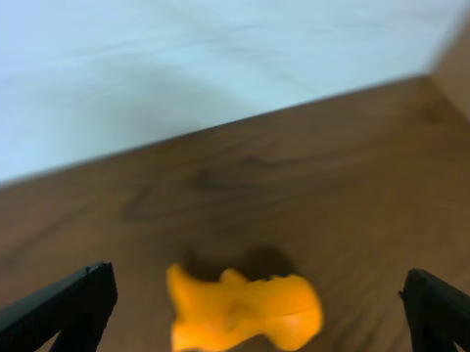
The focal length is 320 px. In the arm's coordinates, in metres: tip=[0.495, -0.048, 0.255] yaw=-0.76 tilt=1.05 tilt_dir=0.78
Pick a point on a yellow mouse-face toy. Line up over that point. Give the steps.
Yellow mouse-face toy: at (232, 309)
Going straight down, the gripper lands: below the image
Error right in the image ≈ -0.010 m
Error up in the image ≈ 0.041 m
Image right, in the arm's axes = (cos(yaw), sin(yaw)) = (cos(-0.76), sin(-0.76)) = (0.725, -0.689)
Image up, in the arm's axes = (-sin(yaw), cos(yaw)) = (0.689, 0.725)
Move = error right × image right + error up × image up = -0.010 × (0.725, -0.689) + 0.041 × (0.689, 0.725) = (0.021, 0.037) m
Target = tip + move = (0.495, -0.048) + (0.021, 0.037) = (0.516, -0.011) m
Length of the move = √(0.021² + 0.037²) = 0.043 m
Already lined up (within 0.02 m)? 0.043 ≥ 0.02, so no
